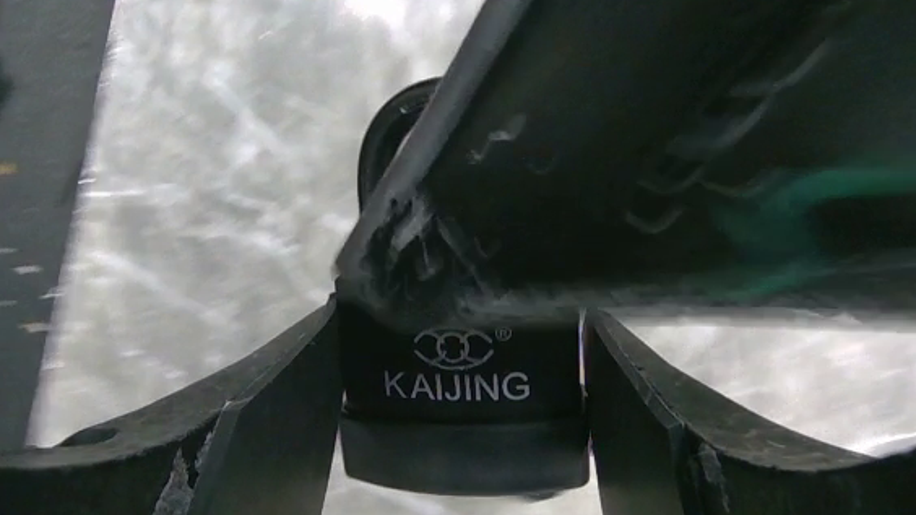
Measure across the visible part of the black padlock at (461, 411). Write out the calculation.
Actual size ≈ 3.5 cm
Endpoints: (454, 495), (469, 328)
Size in pixels = √((469 - 454)² + (495 - 328)²) = 168 px
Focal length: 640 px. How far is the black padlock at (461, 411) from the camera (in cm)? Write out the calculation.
Depth = focal length × actual size / size in pixels = 640 × 3.5 / 168 = 13.3 cm
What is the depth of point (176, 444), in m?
0.072
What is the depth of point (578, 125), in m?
0.065
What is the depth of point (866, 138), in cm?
5.6
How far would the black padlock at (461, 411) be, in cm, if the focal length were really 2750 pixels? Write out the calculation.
Depth = focal length × actual size / size in pixels = 2750 × 3.5 / 168 = 57.3 cm
